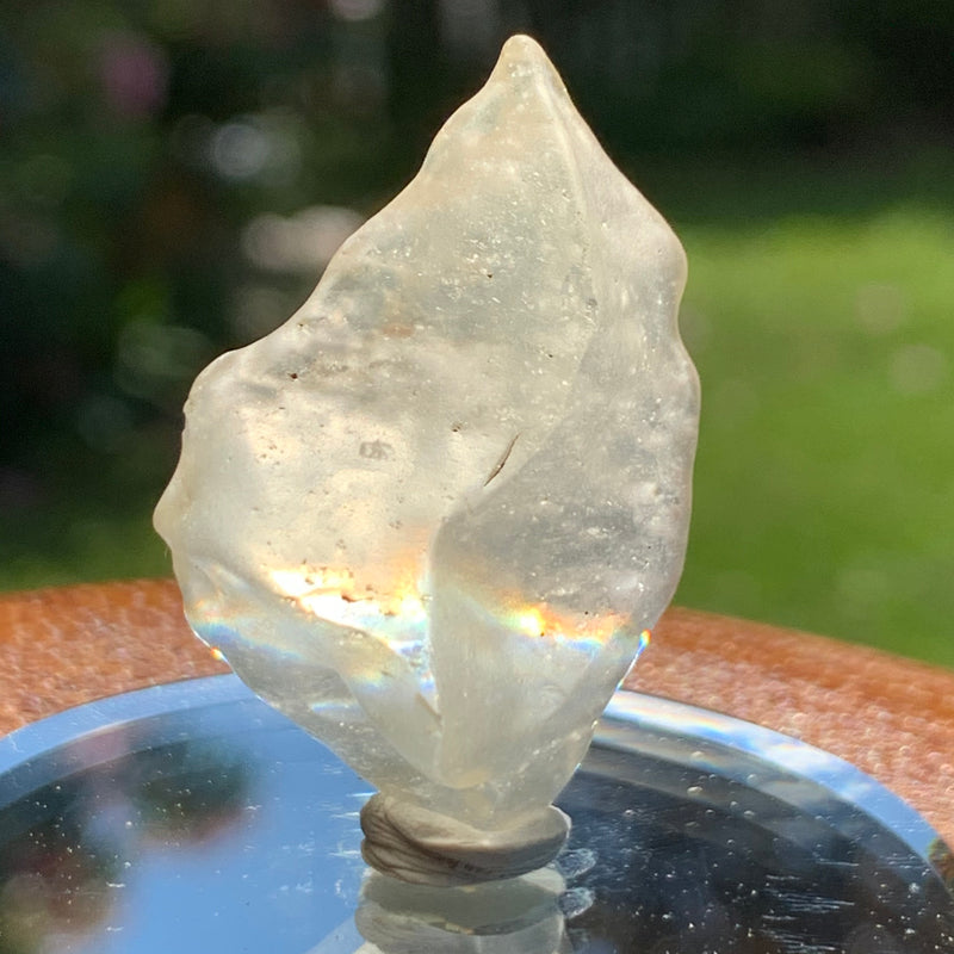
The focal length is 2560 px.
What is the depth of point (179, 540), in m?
0.116
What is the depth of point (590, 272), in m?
0.114
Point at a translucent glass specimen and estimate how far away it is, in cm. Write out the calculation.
Location: (453, 472)
Edge pixels: (370, 854), (543, 55)
Apparent size = sqrt((543 - 370)^2 + (854 - 55)^2) = 818 px
Physical size ≈ 3.7 cm
Depth = focal length * physical size / apparent size = 2560 * 3.7 / 818 = 11.6 cm
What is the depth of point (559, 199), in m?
0.115
